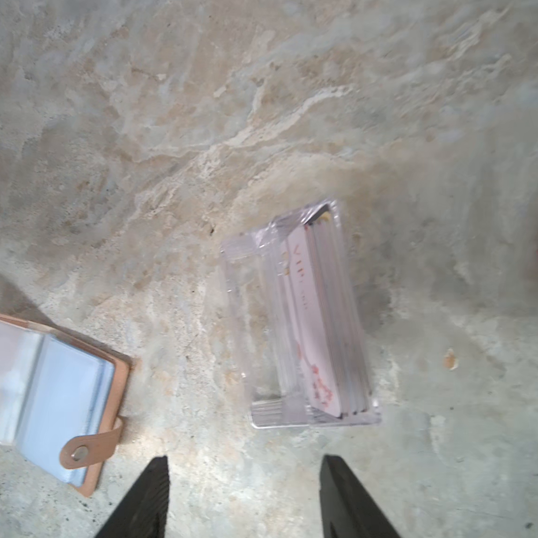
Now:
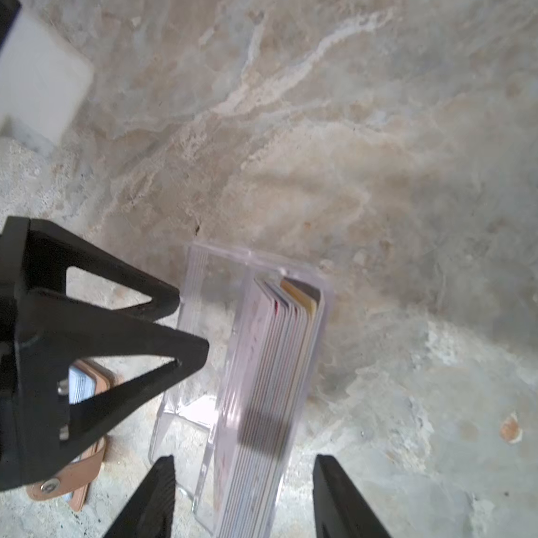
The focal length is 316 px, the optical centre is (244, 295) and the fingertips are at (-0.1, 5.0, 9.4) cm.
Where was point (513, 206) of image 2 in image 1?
[437, 209]
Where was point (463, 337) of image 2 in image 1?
[414, 298]
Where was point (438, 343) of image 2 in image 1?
[397, 304]
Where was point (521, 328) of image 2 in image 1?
[449, 288]
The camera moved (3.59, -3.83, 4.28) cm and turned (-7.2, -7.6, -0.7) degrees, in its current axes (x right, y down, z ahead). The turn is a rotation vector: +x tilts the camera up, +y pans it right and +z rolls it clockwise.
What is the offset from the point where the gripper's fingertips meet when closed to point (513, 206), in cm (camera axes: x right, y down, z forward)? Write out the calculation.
In image 1: (437, 209)
Lens distortion: small
Without the rotation = (437, 209) rotated by (7.2, 7.6, 0.7) degrees = (513, 156)
Parallax in y = 156 - 206 = -50 px
Pixels from centre = 156 - 295 = -139 px
Depth = (focal length * move down - pixels from centre * move ahead) / parallax = (316 * (-3.83) - (-139) * 4.28) / (-50) = (-1210.28 - (-594.92)) / (-50) = -615.36 / (-50) = 12.3 cm
Right of the camera ≈ 10.6 cm
Down from the camera ≈ -3.3 cm
Offset = (right, down, depth) - fingertips = (10.6, -3.3, 12.3) - (-0.1, 5.0, 9.4) = (10.7, -8.3, 2.9) cm
Would the fingertips close on that exact spot? no
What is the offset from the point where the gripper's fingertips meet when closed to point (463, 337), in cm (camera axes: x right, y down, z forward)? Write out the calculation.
In image 1: (414, 298)
Lens distortion: small
Without the rotation = (414, 298) rotated by (7.2, 7.6, 0.7) degrees = (474, 259)
Parallax in y = 259 - 337 = -78 px
Pixels from centre = 259 - 295 = -36 px
Depth = (focal length * move down - pixels from centre * move ahead) / parallax = (316 * (-3.83) - (-36) * 4.28) / (-78) = (-1210.28 - (-154.08)) / (-78) = -1056.2 / (-78) = 13.5 cm
Right of the camera = (x - centre x) * depth / focal length = (463 - 244) * 13.5 / 316 = 9.4 cm
Down from the camera = (y - centre y) * depth / focal length = (337 - 295) * 13.5 / 316 = 1.8 cm
Offset = (right, down, depth) - fingertips = (9.4, 1.8, 13.5) - (-0.1, 5.0, 9.4) = (9.5, -3.2, 4.1) cm
Would the fingertips close on that exact spot? no
